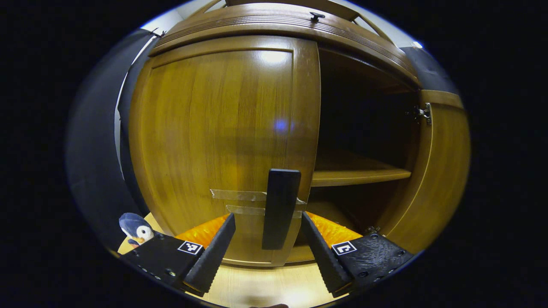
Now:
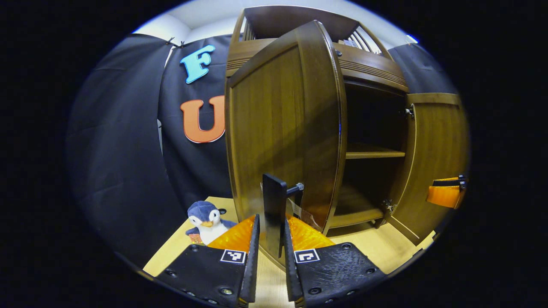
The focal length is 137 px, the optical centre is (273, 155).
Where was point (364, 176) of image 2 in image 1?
[344, 192]
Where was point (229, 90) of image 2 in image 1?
[147, 72]
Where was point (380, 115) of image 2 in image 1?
[376, 116]
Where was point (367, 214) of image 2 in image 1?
hidden
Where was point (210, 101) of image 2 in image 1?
hidden
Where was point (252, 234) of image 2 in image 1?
on the gripper
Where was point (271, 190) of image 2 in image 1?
on the gripper
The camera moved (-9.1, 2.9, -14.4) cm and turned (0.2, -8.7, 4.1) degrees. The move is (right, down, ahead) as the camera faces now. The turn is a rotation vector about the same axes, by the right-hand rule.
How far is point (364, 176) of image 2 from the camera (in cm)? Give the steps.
Same point in image 1: (344, 192)
Lens distortion: too large to triangulate
Estimated depth ≈ 57.1 cm
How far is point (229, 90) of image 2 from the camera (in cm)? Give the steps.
Same point in image 1: (147, 72)
Lens distortion: too large to triangulate
Estimated depth ≈ 26.7 cm
